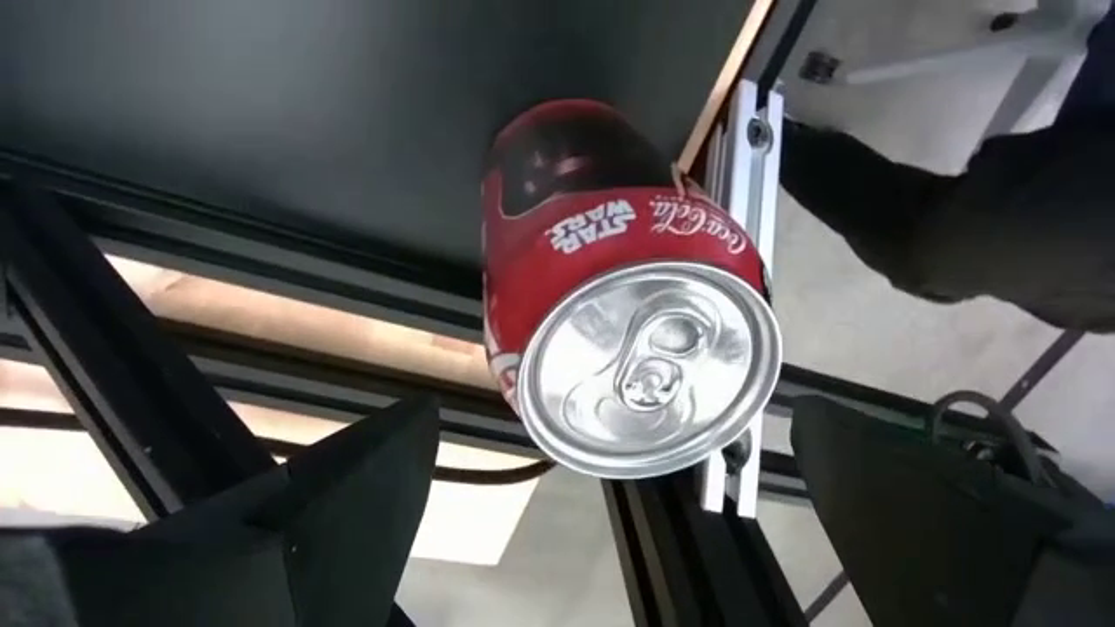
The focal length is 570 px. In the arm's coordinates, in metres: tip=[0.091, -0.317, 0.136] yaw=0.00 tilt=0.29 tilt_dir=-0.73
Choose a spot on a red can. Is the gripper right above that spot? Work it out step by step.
Red can: at (621, 286)
Going straight down, the gripper lands at: (609, 402)
Gap right in the image ≈ 0.002 m
Gap up in the image ≈ 0.025 m
Image right, in the arm's axes = (cos(yaw), sin(yaw)) = (cos(0.00), sin(0.00)) = (1.000, 0.000)
Image up, in the arm's axes = (-sin(yaw), cos(yaw)) = (0.000, 1.000)
Move = gap right * image right + gap up * image up = 0.002 * (1.000, 0.000) + 0.025 * (0.000, 1.000) = (0.002, 0.025) m
Goal = tip + move = (0.091, -0.317) + (0.002, 0.025) = (0.093, -0.292) m
Distance to move = sqrt(0.002^2 + 0.025^2) = 0.025 m
Lined up (within 0.02 m)? 0.025 >= 0.02, so no
